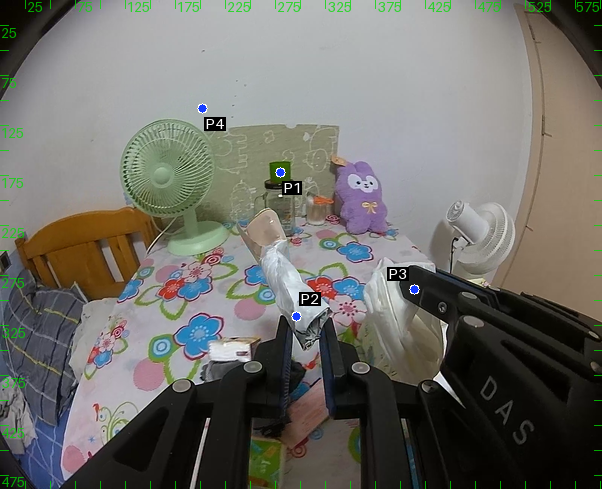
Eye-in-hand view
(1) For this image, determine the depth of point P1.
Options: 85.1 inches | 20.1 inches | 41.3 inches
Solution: 20.1 inches
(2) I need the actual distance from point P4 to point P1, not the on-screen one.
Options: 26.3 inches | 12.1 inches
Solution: 12.1 inches
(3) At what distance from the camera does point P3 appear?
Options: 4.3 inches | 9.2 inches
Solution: 4.3 inches
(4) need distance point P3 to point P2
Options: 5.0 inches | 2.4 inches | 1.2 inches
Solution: 2.4 inches
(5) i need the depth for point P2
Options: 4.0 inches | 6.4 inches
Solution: 4.0 inches
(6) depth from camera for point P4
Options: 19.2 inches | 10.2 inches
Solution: 19.2 inches
